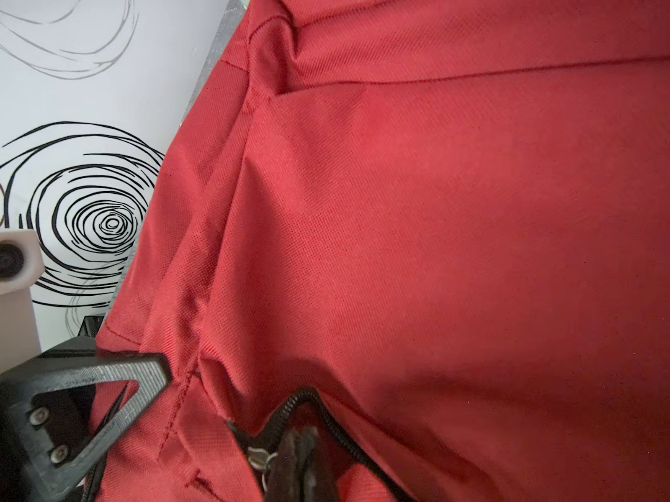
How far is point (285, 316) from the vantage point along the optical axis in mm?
118

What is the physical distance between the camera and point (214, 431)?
115 millimetres

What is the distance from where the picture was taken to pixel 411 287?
105 mm

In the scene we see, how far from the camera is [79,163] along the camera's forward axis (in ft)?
1.32

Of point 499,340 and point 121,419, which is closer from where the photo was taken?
point 499,340

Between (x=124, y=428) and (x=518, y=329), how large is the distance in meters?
0.17

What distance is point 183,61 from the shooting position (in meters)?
0.44

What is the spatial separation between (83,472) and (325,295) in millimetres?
146

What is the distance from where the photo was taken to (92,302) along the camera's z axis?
19.60 inches

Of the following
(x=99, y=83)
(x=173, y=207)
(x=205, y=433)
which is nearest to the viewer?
(x=205, y=433)

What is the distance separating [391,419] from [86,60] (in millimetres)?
554

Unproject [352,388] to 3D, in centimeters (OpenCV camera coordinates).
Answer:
(0.6, 4.9, 10.8)

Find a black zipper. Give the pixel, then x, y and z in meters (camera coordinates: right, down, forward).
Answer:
[325,417], at (-0.004, 0.057, 0.103)

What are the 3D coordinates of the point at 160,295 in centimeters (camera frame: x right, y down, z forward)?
(-9.0, 2.1, 13.4)

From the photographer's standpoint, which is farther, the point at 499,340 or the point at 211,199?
the point at 211,199

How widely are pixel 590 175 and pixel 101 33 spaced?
1.835 feet

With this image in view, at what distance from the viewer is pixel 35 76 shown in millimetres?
334

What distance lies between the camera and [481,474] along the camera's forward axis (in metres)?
0.10
